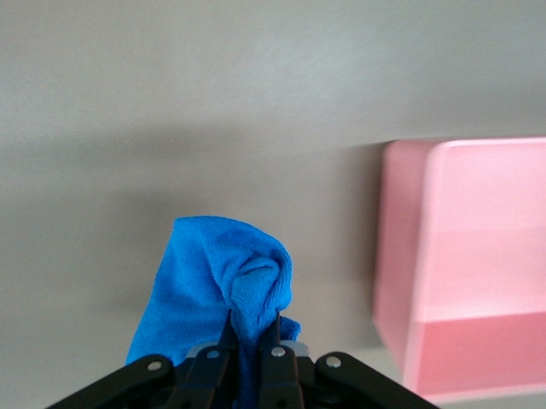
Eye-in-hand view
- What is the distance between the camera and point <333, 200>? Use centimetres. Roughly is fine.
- 33 cm
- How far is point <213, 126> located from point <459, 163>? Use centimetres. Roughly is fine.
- 25 cm
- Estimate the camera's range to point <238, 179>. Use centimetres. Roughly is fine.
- 31 cm
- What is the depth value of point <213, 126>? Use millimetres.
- 298 mm
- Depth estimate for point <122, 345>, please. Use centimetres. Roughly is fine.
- 35 cm
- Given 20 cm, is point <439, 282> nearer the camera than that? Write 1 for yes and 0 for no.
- 0
